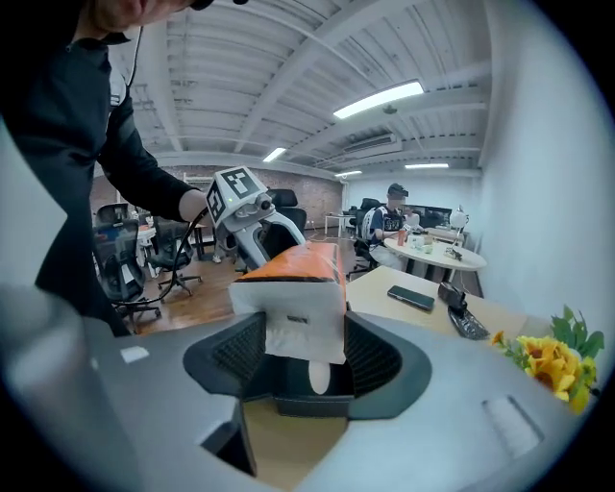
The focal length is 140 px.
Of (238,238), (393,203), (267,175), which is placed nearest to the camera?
(238,238)

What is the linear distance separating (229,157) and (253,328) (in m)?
4.67

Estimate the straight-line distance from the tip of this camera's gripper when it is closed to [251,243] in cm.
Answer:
12.7

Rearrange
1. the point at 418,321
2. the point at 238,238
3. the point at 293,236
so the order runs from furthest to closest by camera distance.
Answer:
the point at 418,321 → the point at 293,236 → the point at 238,238

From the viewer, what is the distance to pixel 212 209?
0.20 metres

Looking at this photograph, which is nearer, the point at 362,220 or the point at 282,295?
the point at 282,295

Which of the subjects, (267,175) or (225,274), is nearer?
(225,274)

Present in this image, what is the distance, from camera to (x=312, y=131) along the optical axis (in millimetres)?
3027

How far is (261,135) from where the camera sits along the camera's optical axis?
309.7cm

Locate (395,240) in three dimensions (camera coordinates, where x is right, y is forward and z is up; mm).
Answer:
(906, 1343, 18)

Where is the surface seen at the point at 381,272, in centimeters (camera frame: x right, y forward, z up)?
(37.2, 66.1, -14.9)

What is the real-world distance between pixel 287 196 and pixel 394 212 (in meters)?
1.31

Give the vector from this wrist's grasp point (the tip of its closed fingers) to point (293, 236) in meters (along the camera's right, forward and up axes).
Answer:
(-0.017, 0.155, 0.063)

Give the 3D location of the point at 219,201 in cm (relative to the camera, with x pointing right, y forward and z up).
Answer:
(-12.6, 18.7, 6.0)

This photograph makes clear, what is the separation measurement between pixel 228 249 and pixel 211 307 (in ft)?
5.52

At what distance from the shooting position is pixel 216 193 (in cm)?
18.7

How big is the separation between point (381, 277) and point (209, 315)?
1.66m

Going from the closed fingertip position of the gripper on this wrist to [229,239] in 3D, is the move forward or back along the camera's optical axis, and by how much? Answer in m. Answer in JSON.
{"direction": "forward", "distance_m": 0.116}

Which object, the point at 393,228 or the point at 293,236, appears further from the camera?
the point at 393,228

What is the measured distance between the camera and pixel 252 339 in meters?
0.07

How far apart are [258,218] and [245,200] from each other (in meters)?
0.04

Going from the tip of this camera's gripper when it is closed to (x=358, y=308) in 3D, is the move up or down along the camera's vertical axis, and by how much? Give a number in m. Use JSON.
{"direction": "down", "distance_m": 0.156}

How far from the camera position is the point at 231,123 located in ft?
7.78

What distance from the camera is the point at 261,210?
235mm

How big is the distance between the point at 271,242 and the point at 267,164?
465.8 cm

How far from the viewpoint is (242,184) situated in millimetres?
211

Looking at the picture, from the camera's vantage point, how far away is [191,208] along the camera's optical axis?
23.4cm
